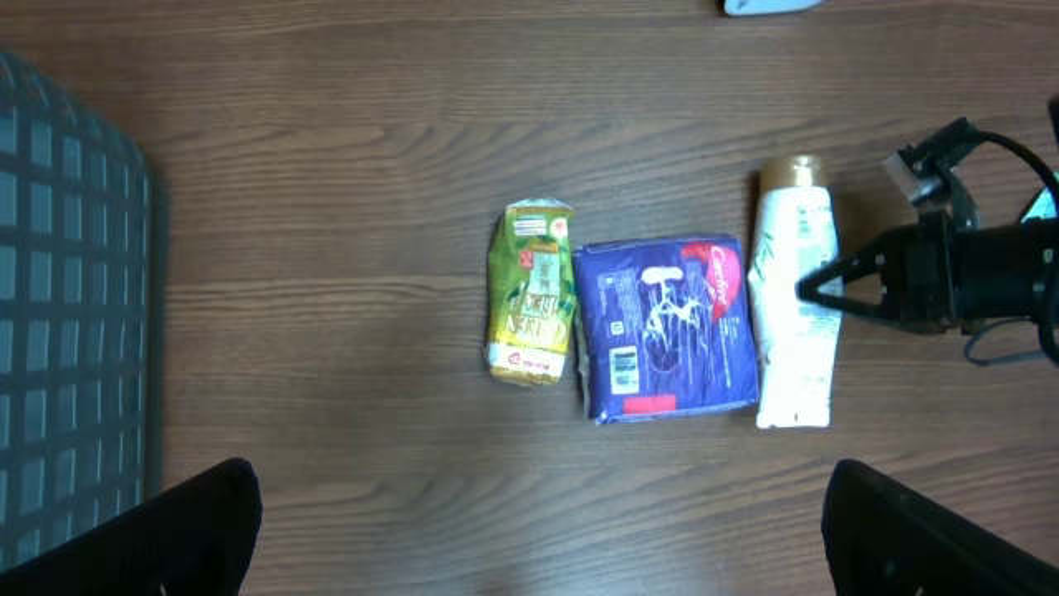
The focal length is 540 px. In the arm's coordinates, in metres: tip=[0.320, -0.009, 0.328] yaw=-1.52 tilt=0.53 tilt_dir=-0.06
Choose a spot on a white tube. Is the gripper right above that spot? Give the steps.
White tube: at (796, 240)
Spot straight below the gripper: (502, 374)
Error right in the image ≈ 0.221 m
Error up in the image ≈ 0.102 m
Image right, in the arm's axes = (cos(yaw), sin(yaw)) = (cos(-1.52), sin(-1.52)) = (0.051, -0.999)
Image up, in the arm's axes = (-sin(yaw), cos(yaw)) = (0.999, 0.051)
Move = error right × image right + error up × image up = 0.221 × (0.051, -0.999) + 0.102 × (0.999, 0.051) = (0.113, -0.216) m
Target = tip + move = (0.320, -0.009) + (0.113, -0.216) = (0.433, -0.225) m
Length of the move = √(0.113² + (-0.216)²) = 0.244 m
Lined up (within 0.02 m)? 0.244 ≥ 0.02, so no
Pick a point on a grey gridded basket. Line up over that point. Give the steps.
Grey gridded basket: at (83, 207)
Spot straight below the gripper: (502, 374)
Error right in the image ≈ -0.261 m
Error up in the image ≈ 0.104 m
Image right, in the arm's axes = (cos(yaw), sin(yaw)) = (cos(-1.52), sin(-1.52)) = (0.051, -0.999)
Image up, in the arm's axes = (-sin(yaw), cos(yaw)) = (0.999, 0.051)
Move = error right × image right + error up × image up = -0.261 × (0.051, -0.999) + 0.104 × (0.999, 0.051) = (0.091, 0.266) m
Target = tip + move = (0.320, -0.009) + (0.091, 0.266) = (0.411, 0.257) m
Length of the move = √(0.091² + 0.266²) = 0.281 m
Lined up to begin with (within 0.02 m)? 0.281 ≥ 0.02, so no
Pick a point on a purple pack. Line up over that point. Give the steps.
Purple pack: at (667, 365)
Spot straight below the gripper: (502, 374)
Error right in the image ≈ 0.115 m
Error up in the image ≈ 0.009 m
Image right, in the arm's axes = (cos(yaw), sin(yaw)) = (cos(-1.52), sin(-1.52)) = (0.051, -0.999)
Image up, in the arm's axes = (-sin(yaw), cos(yaw)) = (0.999, 0.051)
Move = error right × image right + error up × image up = 0.115 × (0.051, -0.999) + 0.009 × (0.999, 0.051) = (0.015, -0.114) m
Target = tip + move = (0.320, -0.009) + (0.015, -0.114) = (0.335, -0.123) m
Length of the move = √(0.015² + (-0.114)²) = 0.115 m
Lined up to begin with (within 0.02 m)? 0.115 ≥ 0.02, so no
